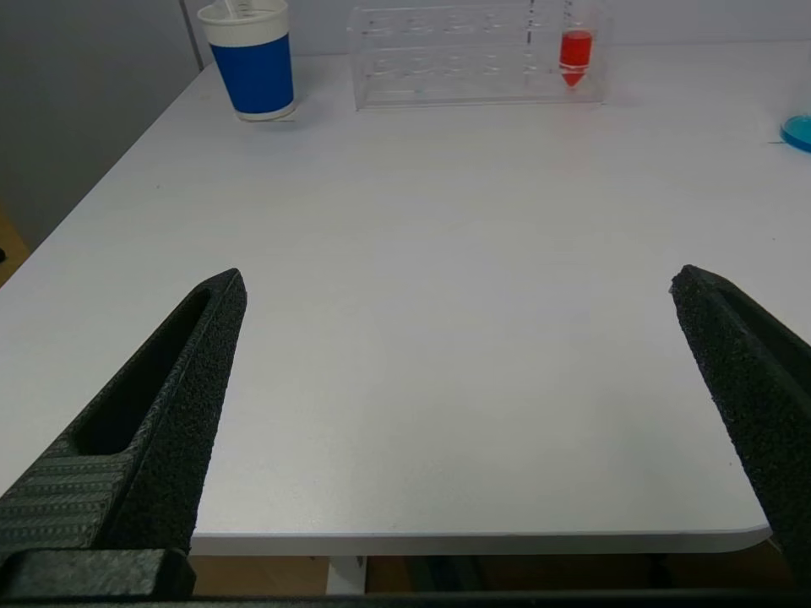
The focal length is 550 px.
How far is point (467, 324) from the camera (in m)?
0.301
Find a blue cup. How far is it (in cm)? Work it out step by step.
Pixel: (253, 59)
Edges: (215, 62), (289, 57)
Span in pixels = sqrt((289 - 215)**2 + (62 - 57)**2) = 74 px
Physical span ~ 6.7 cm
Distance from the camera = focal length * physical span / span in pixels = 550 * 6.7 / 74 = 49.8 cm
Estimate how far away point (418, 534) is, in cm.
21.6
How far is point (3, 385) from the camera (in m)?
0.283
